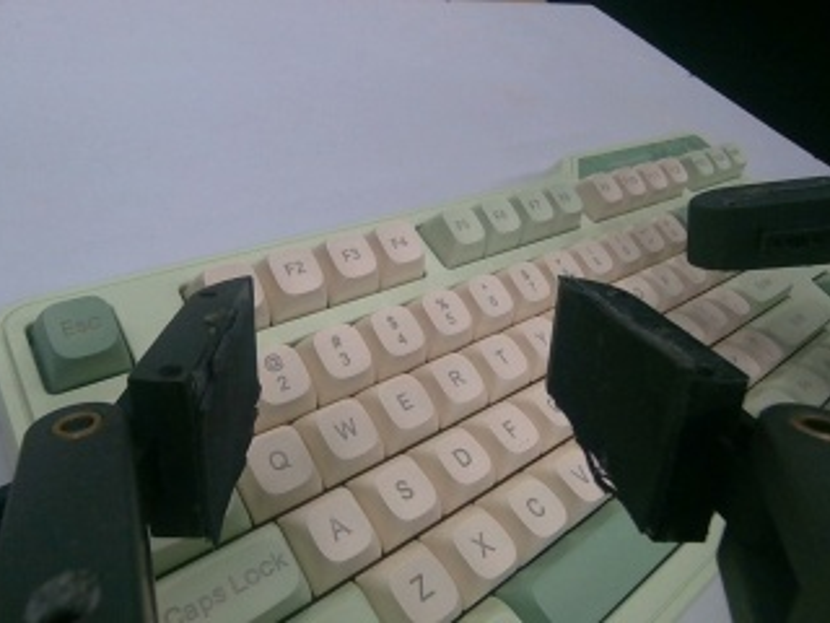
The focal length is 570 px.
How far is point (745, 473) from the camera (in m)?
0.065
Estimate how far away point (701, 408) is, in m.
0.068
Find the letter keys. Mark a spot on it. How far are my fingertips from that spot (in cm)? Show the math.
Where the fingertips would meet: pixel (397, 321), depth ≈ 11.2 cm
Letter keys: pixel (421, 390), depth ≈ 15.0 cm
Forward = object depth − fingertip depth = 15.0 − 11.2 = 3.8 cm
Right of the fingertips ≈ 1.0 cm
Down from the fingertips ≈ 1.9 cm
Distance = √(forward² + right² + down²) = √(3.8² + 1.0² + 1.9²) = 4.4 cm
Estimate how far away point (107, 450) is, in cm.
6.3
